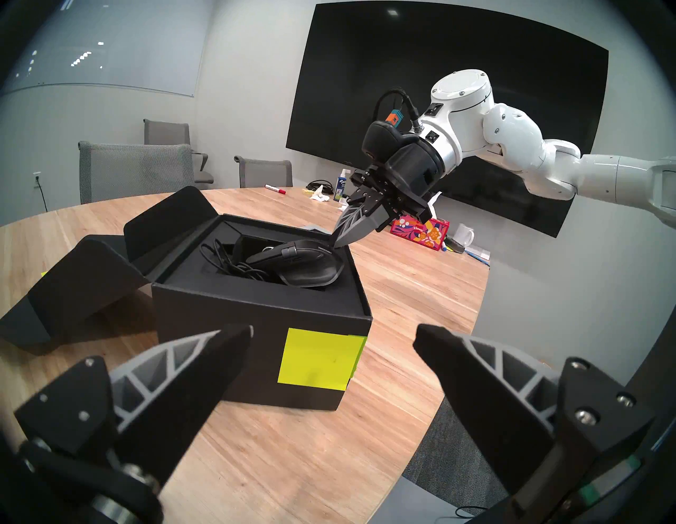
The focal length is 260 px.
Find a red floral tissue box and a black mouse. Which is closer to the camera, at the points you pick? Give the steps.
Red floral tissue box: at (409, 228), depth ≈ 111.2 cm
Black mouse: at (304, 262), depth ≈ 29.6 cm
Comparison: 29.6 < 111.2
Closer to the camera: black mouse
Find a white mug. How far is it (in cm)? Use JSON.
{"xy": [463, 235], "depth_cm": 124.7}
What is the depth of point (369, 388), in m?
0.36
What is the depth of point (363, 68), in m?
1.32
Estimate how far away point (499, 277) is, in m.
1.34
